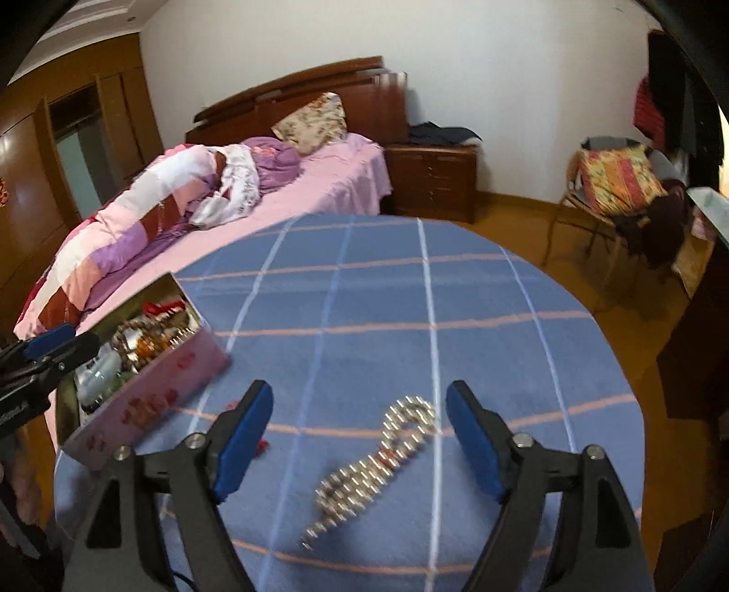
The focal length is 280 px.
Prompt: What's the camera depth reading for the spot at <465, 125>? Reply in plain English.
Response: Estimated at 143.0cm.

Prompt: Distance of the spot at <173, 249> from the lens? Reply in plain English.
Response: Around 81.4cm.

Prompt: how far away is the spot at <236, 272> from the camera in this shot
Reply in plain English.
Response: Approximately 32.3cm.

Prompt: The spot at <241, 359> is it farther from camera than the spot at <389, 492>? Write 1 for yes and 0 for no.
Response: 1

Prompt: Based on this photo, what's the distance between the spot at <173, 249> and the spot at <241, 359>? Reply in plain English.
Response: It comes to 83.6cm.

Prompt: What distance is there between the spot at <269, 524> and the spot at <177, 383>? Reply in plain English.
Response: The distance is about 13.6cm.

Prompt: Compute the depth of the spot at <269, 524> in camera coordinates. Reply in plain English.
Response: Estimated at 12.7cm.

